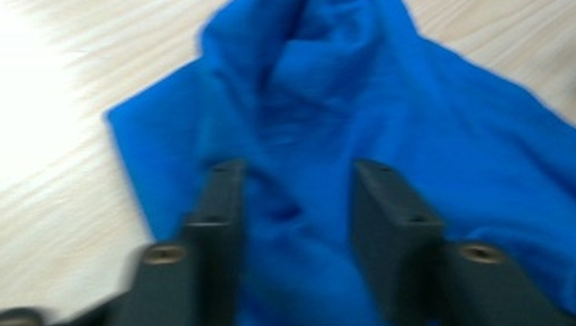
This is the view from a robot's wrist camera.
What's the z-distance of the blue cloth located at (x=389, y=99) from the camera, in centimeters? 17 cm
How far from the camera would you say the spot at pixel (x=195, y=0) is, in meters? 0.22 m
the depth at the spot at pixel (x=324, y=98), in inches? 7 in
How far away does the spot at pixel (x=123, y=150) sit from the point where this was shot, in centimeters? 15 cm
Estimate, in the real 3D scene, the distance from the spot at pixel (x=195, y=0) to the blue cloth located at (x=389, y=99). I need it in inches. 5 in
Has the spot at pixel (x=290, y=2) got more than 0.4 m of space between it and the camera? no
